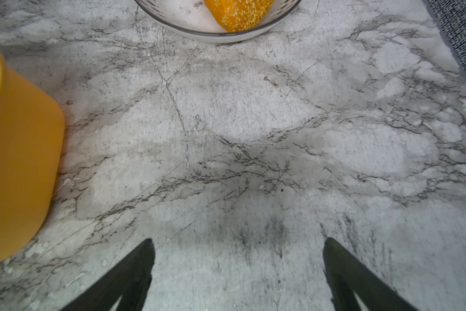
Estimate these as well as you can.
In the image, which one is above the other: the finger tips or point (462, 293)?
the finger tips
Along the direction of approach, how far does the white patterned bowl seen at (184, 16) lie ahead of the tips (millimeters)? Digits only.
196
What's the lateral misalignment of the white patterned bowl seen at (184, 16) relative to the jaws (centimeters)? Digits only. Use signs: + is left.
6.9
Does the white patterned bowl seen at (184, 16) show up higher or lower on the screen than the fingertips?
higher
